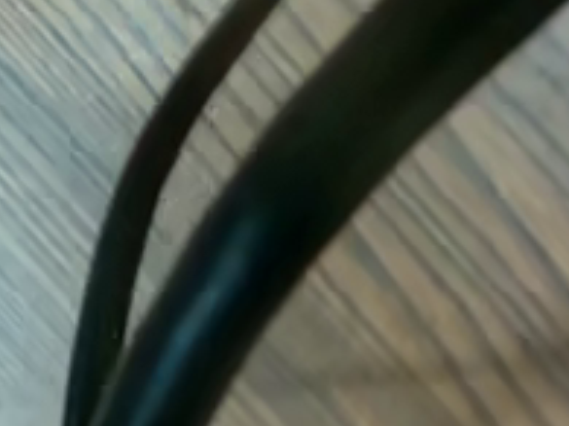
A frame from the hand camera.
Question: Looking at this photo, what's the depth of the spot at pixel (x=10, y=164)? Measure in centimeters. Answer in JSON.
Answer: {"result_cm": 22.7}

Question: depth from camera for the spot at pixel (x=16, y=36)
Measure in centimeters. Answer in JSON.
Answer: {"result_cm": 21.8}

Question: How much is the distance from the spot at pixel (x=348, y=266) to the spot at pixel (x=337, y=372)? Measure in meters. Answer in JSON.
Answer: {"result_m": 0.028}

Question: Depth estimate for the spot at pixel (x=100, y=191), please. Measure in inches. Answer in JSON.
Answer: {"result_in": 9.0}

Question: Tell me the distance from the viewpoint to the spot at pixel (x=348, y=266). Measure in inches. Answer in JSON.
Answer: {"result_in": 9.1}

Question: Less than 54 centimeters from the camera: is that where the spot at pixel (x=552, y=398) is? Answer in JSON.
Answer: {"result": true}

